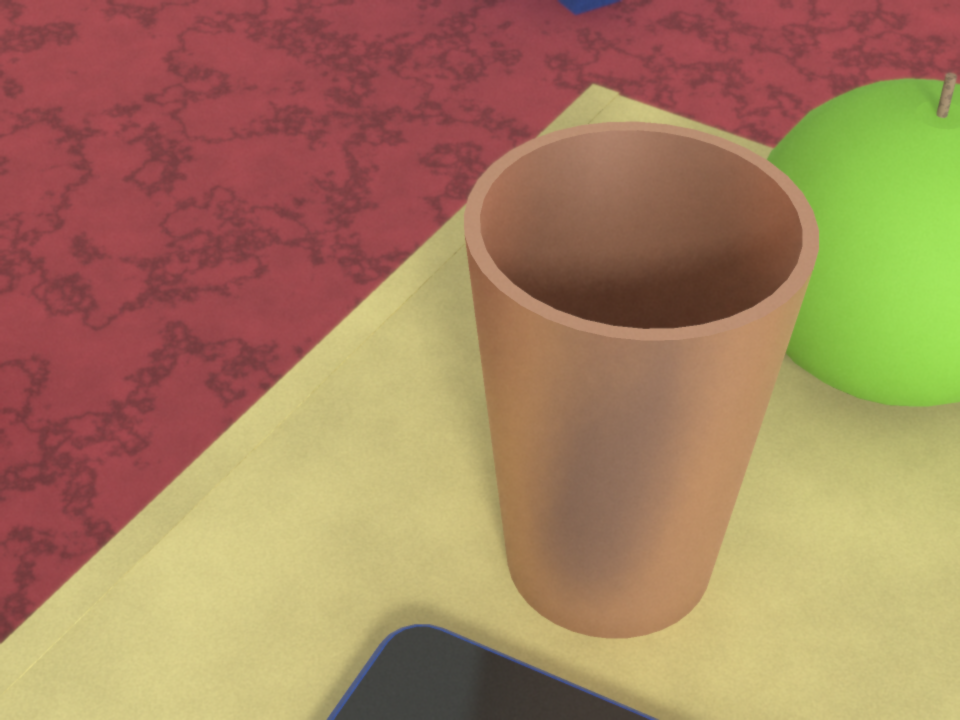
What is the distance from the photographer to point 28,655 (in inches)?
13.41

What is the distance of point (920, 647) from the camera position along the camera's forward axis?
0.344m

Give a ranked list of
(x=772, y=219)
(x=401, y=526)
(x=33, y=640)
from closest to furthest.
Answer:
(x=772, y=219) < (x=33, y=640) < (x=401, y=526)

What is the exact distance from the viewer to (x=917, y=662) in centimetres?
34.2

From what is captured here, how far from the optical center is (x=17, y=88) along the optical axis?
249.2 cm

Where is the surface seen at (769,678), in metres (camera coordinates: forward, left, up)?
(0.338, -0.060, -0.067)

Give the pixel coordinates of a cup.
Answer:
(627, 404)

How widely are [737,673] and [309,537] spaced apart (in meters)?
0.100

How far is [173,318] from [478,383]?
5.721 ft

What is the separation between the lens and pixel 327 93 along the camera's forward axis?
248.8 cm

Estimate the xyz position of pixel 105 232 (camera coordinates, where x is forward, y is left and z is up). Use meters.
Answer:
(2.231, 0.516, 0.176)

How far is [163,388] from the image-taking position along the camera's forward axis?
6.573ft

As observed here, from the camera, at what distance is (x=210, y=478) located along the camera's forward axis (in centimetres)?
37.8

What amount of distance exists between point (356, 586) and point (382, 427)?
0.049 metres

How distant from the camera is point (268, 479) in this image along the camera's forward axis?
379 mm

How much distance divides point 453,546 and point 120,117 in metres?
2.179

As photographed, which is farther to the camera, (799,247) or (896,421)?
(896,421)

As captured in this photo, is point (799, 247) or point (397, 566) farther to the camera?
point (397, 566)
